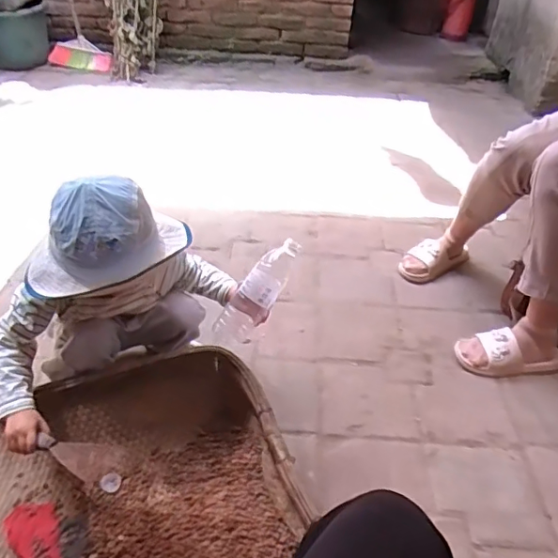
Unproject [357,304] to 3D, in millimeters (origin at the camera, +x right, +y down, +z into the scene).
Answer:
(213, 70, 1444)

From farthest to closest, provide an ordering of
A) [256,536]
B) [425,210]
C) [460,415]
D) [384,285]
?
[425,210]
[384,285]
[460,415]
[256,536]

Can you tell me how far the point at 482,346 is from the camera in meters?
1.25

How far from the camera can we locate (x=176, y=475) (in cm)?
97.2

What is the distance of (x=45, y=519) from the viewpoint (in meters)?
0.90

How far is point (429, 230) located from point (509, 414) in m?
0.78

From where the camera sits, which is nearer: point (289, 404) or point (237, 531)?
point (237, 531)

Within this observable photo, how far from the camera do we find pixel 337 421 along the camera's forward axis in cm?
112.3

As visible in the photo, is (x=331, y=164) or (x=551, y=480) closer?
(x=551, y=480)

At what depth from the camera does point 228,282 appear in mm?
1081

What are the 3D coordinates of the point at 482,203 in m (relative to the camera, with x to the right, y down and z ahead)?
(0.507, -0.188, 1.324)

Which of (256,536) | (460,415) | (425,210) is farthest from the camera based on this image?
(425,210)

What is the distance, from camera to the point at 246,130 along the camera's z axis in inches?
94.82

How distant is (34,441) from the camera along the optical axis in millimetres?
832

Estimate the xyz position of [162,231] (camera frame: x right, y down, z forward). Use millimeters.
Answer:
(-190, -77, 866)

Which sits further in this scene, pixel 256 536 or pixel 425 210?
pixel 425 210

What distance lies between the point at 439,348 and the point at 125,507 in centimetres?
80.1

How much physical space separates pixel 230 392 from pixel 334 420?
0.802 feet

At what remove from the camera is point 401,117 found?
2.51 metres

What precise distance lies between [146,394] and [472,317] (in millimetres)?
892

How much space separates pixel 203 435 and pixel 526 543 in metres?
0.60

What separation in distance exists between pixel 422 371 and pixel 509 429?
0.721 ft

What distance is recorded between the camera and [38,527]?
0.88 metres
